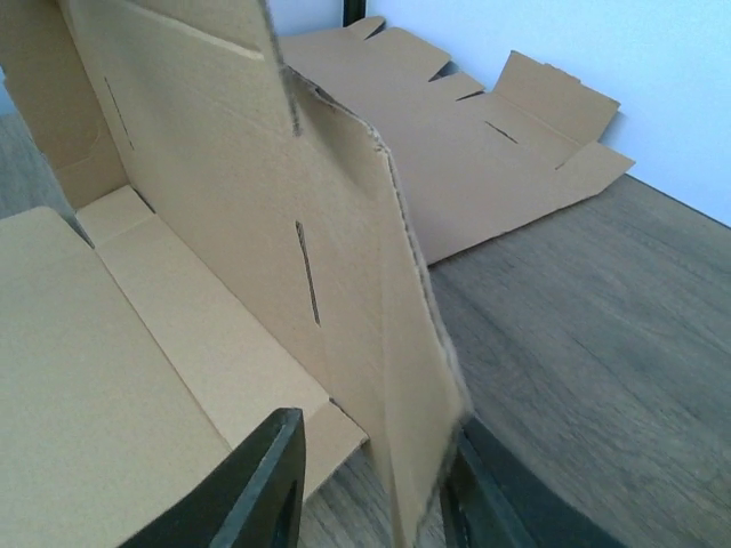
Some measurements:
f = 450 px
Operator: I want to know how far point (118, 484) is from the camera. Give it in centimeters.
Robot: 25.0
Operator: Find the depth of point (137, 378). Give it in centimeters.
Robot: 29.6
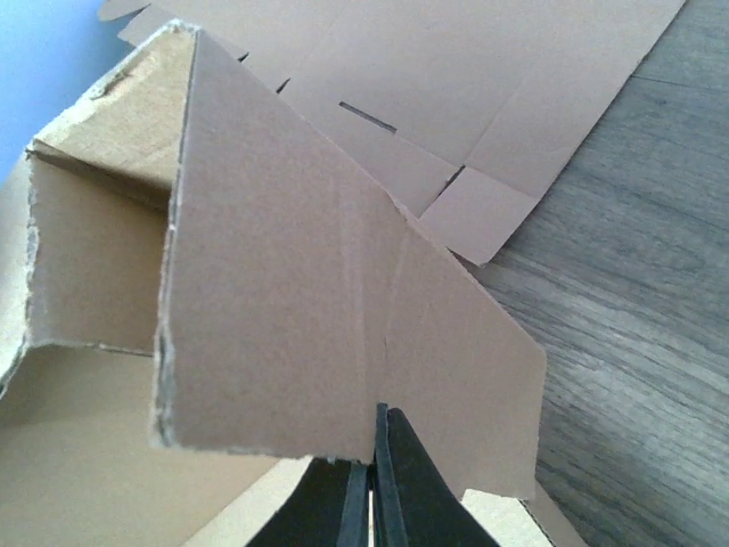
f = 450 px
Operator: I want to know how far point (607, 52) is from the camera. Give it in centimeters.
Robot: 29.4
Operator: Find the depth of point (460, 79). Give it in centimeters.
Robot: 32.8
